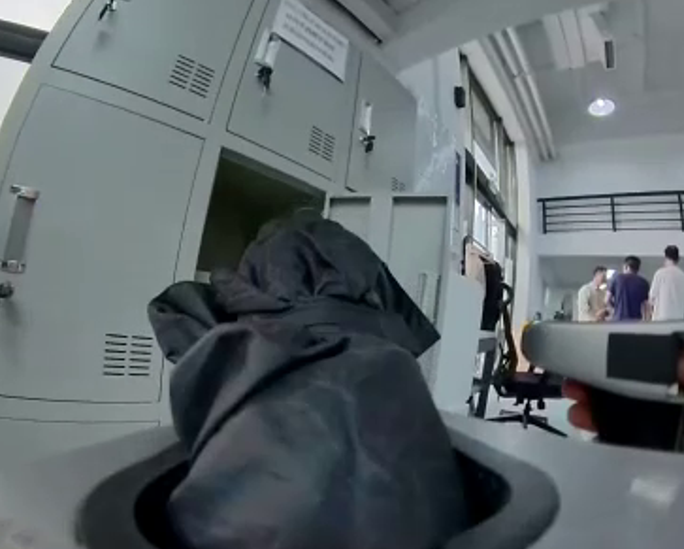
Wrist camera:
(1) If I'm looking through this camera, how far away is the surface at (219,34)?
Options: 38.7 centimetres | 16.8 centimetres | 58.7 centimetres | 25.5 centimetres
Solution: 38.7 centimetres
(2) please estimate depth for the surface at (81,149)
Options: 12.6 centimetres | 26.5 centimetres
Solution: 26.5 centimetres
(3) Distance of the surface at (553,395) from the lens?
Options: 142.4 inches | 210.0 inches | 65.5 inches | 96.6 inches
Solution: 65.5 inches
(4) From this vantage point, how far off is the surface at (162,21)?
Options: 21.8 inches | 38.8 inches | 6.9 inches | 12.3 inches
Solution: 12.3 inches
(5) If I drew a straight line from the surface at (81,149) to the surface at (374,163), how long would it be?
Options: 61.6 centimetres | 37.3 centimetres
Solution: 61.6 centimetres
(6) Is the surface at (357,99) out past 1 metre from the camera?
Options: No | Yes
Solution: No
